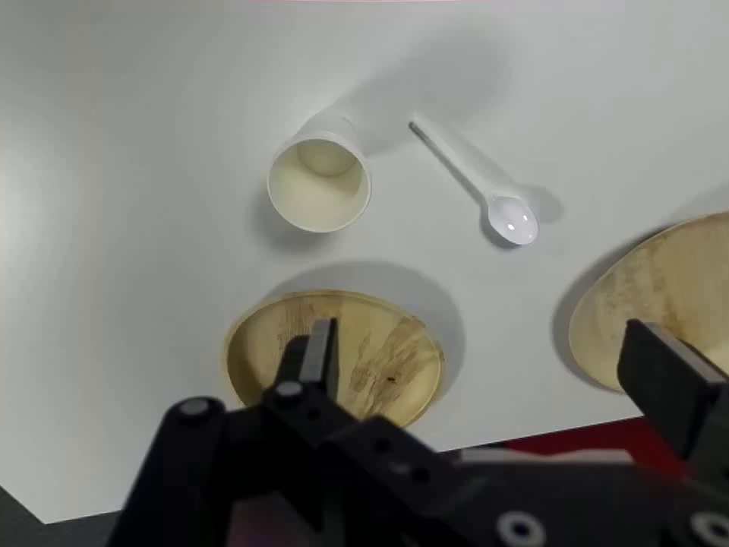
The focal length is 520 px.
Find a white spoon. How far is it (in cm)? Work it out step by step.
Position in the image: (512, 217)
Edge pixels: (436, 122), (533, 241)
Size in pixels = sqrt((533 - 436)^2 + (241 - 122)^2) = 154 px
Actual size ≈ 14.7 cm
Depth = focal length * actual size / size in pixels = 520 * 14.7 / 154 = 49.6 cm
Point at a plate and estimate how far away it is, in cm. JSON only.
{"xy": [714, 279], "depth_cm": 55.7}
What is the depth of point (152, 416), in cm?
68.6
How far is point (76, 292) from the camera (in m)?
0.573
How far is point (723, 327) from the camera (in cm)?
59.4
